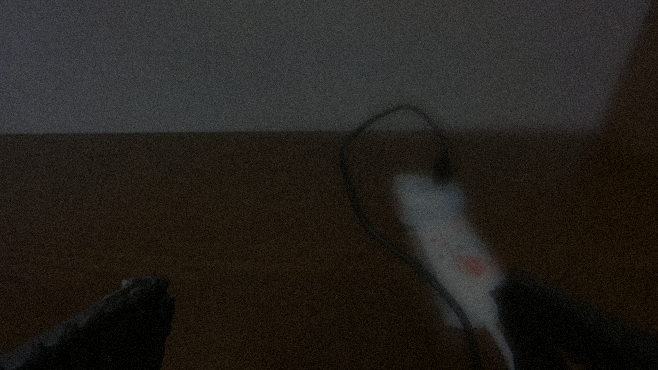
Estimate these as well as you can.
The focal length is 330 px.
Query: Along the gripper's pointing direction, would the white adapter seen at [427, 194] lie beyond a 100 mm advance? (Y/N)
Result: Y
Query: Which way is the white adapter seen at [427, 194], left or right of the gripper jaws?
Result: right
